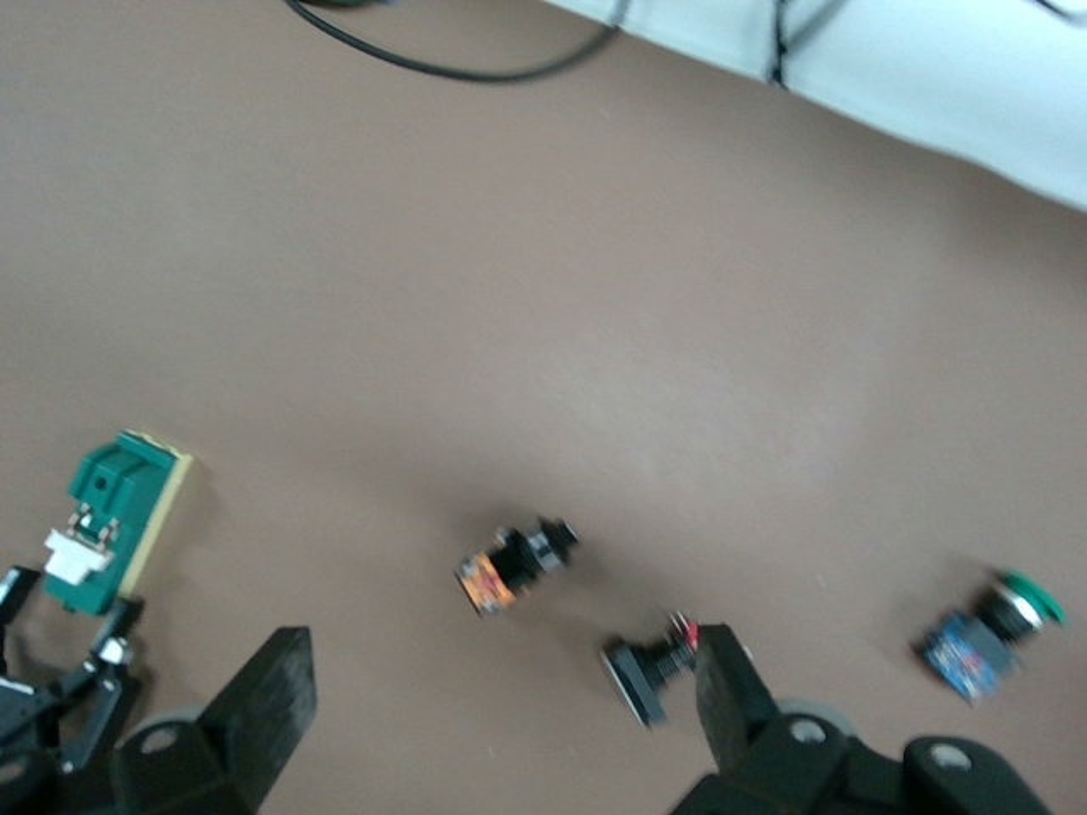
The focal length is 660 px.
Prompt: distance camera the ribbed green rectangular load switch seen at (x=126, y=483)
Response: 16.7 in

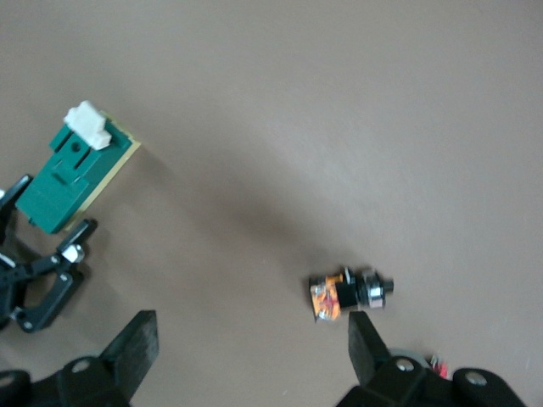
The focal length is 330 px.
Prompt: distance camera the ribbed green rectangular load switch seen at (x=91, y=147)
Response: 11.0 in

